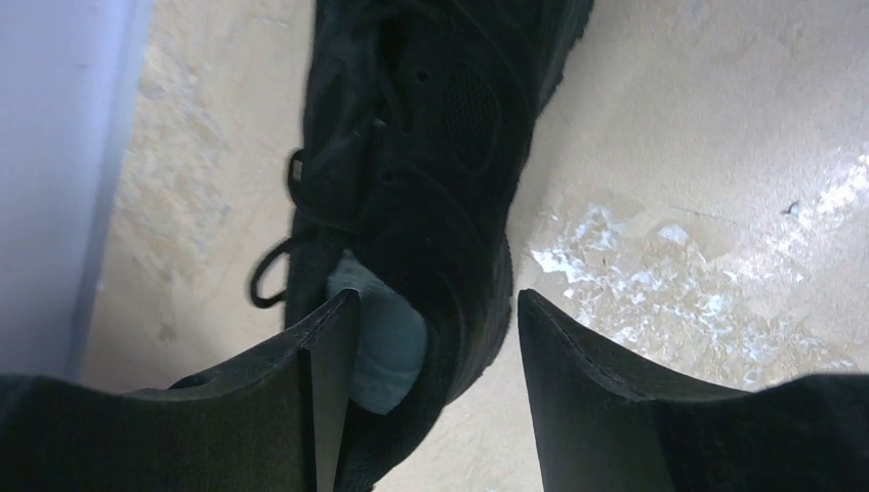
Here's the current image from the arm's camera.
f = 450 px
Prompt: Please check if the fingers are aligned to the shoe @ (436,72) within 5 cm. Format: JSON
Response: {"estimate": false}

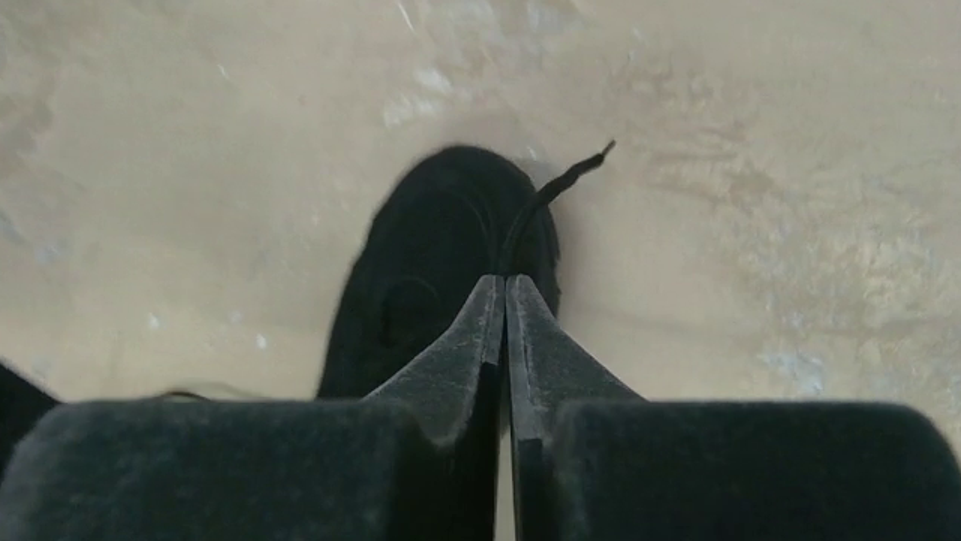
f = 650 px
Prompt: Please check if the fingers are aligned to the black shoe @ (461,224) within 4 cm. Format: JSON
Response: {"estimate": false}

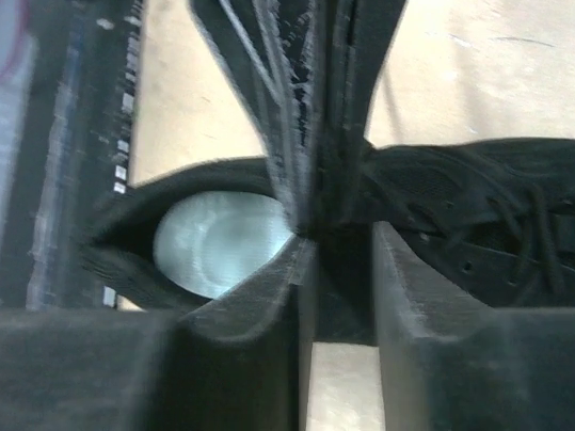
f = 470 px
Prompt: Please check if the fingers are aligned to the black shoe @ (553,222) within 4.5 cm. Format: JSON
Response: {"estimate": false}

